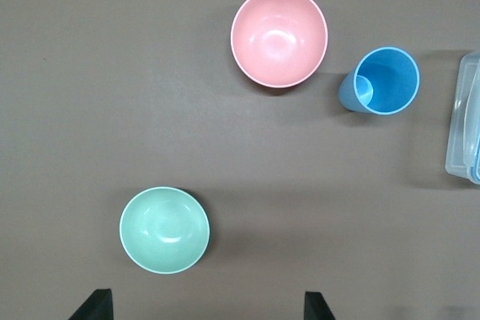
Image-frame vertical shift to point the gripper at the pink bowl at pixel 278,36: Up.
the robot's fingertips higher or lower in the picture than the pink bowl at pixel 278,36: Lower.
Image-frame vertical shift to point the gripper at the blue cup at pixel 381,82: Up.
